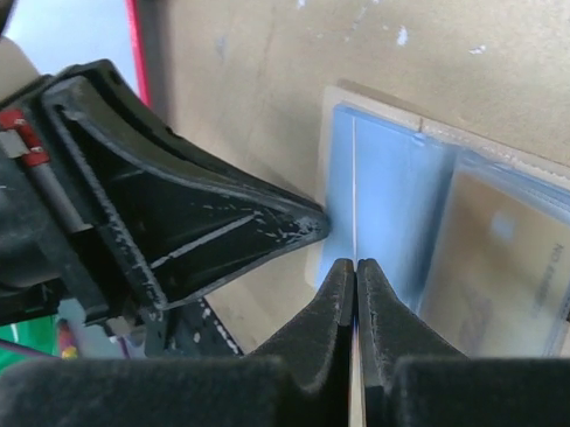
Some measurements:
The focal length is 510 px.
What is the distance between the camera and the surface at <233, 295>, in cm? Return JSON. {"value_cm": 35.0}
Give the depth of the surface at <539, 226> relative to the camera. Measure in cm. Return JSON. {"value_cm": 15.4}
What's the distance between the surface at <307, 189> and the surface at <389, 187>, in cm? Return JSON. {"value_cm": 6.4}
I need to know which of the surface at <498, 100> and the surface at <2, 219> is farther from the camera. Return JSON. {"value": "surface at <2, 219>"}
